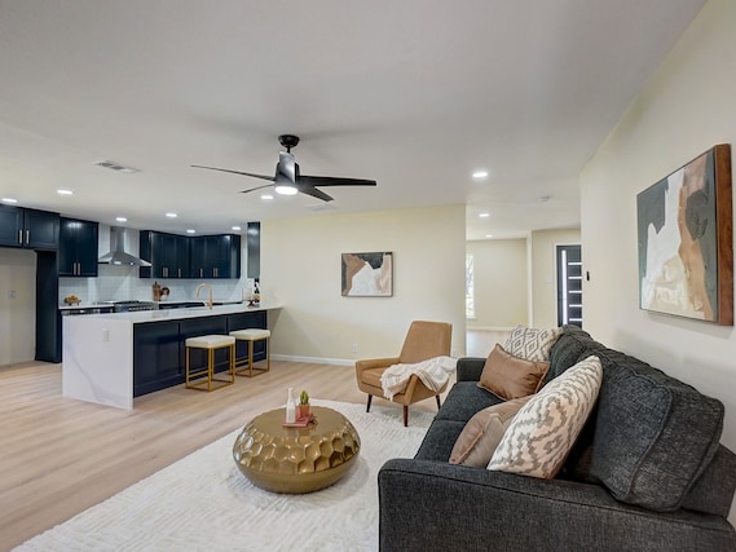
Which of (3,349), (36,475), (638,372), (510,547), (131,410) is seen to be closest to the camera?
(510,547)

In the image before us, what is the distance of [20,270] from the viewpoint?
6224 millimetres

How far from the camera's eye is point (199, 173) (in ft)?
13.1

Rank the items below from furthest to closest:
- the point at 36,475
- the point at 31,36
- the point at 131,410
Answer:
the point at 131,410
the point at 36,475
the point at 31,36

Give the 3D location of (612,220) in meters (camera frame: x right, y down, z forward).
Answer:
(1.78, -0.41, 2.90)

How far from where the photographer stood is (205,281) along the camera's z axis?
360 inches

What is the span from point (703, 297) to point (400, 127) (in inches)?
80.7

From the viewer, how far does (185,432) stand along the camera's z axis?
333 cm

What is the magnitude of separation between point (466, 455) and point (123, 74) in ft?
8.32

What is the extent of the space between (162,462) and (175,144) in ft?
7.94

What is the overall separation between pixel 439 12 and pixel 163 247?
27.0 ft

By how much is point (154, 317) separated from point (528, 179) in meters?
4.45

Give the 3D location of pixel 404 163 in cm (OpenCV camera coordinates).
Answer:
(34, -106, 371)

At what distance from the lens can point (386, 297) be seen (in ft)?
19.8

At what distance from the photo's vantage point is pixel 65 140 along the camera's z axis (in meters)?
3.04

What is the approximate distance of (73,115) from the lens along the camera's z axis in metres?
2.61

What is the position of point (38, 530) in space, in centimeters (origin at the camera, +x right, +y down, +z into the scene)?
(-170, 131, 199)

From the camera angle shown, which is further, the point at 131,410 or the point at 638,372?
the point at 131,410

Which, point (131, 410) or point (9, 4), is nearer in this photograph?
point (9, 4)

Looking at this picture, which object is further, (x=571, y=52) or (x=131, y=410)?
(x=131, y=410)

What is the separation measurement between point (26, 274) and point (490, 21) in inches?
304

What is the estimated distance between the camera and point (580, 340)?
8.01 ft

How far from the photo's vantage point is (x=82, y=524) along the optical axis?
6.66 feet
